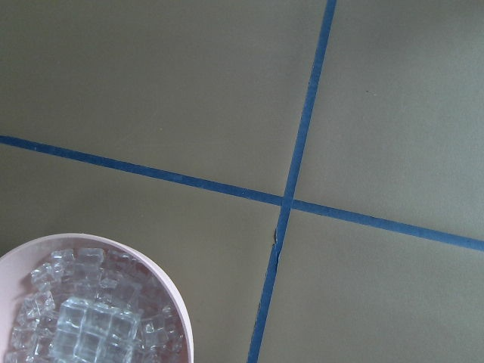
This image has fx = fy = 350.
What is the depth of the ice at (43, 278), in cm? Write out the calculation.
Actual size ≈ 2.3 cm
Edges: (38, 267), (49, 289)
Apparent size = √((49 - 38)² + (289 - 267)²) = 25 px
Distance = focal length × actual size / apparent size = 350 × 2.3 / 25 = 32.2 cm
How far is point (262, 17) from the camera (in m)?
0.392
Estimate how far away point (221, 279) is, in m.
0.366
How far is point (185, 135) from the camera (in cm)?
38.5
